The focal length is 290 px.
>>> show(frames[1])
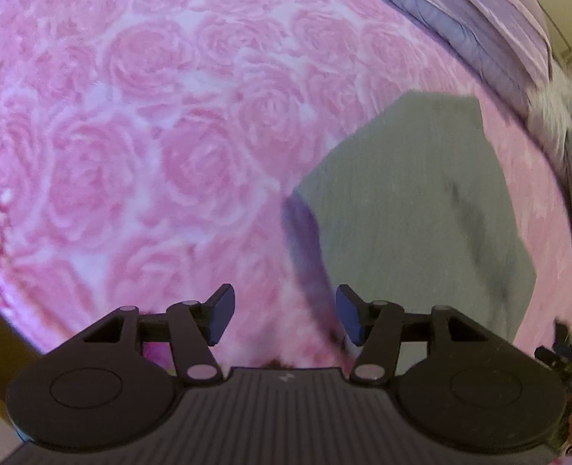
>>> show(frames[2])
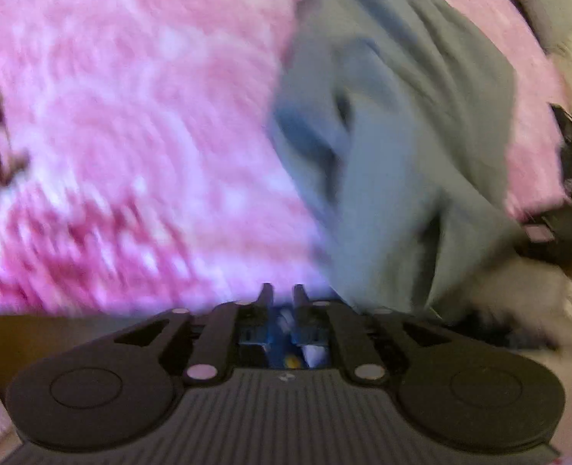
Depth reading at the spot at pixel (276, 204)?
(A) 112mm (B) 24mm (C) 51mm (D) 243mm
(D)
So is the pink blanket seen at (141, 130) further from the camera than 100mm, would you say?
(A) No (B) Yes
(B)
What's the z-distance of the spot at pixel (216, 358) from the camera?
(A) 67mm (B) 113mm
(A)
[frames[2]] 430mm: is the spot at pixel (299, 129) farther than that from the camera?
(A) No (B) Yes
(A)
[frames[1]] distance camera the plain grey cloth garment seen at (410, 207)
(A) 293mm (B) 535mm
(A)
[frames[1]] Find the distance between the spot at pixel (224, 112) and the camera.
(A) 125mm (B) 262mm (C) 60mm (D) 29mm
(B)
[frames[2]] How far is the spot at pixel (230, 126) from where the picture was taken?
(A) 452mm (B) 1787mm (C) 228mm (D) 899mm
(C)
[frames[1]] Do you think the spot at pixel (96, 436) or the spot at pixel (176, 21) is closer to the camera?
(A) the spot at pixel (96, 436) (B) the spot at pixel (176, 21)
(A)
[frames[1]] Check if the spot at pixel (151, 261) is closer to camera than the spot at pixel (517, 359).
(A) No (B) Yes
(A)
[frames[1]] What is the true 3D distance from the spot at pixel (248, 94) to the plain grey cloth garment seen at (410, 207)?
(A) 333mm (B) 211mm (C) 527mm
(B)
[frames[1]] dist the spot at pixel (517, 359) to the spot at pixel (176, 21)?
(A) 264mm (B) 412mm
(B)
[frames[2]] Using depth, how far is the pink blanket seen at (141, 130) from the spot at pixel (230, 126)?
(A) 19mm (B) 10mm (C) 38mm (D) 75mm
(D)
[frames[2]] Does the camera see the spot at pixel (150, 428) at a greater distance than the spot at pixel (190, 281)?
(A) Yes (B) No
(B)
